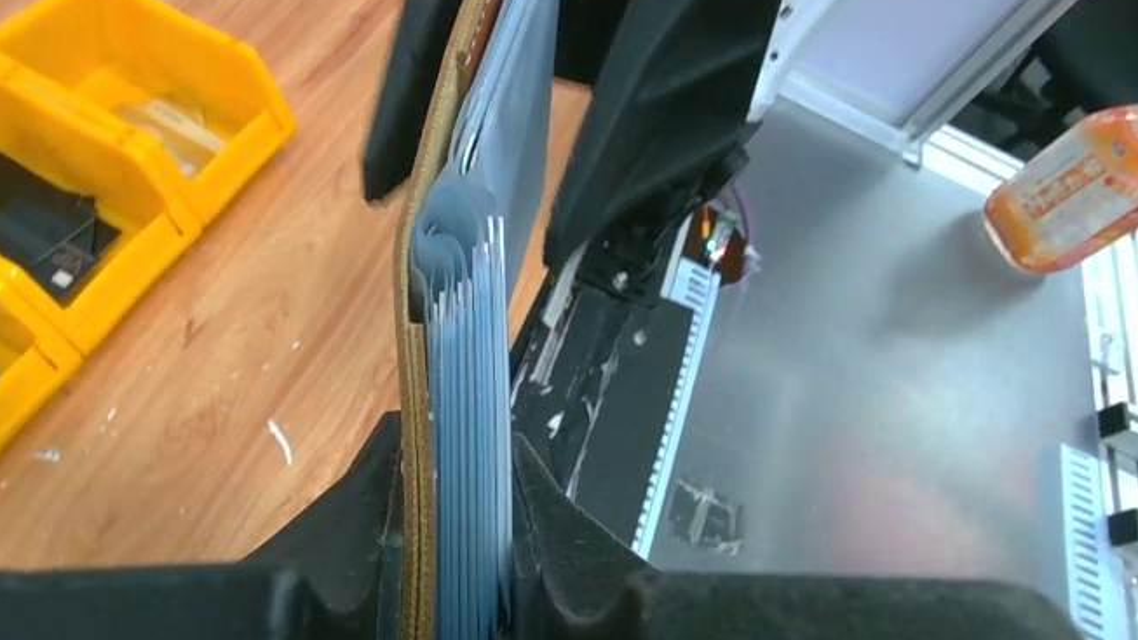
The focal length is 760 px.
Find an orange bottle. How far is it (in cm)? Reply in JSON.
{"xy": [1110, 177], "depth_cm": 65.0}
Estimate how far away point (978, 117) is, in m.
2.247
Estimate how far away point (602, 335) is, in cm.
59.0
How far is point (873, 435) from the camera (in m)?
0.610
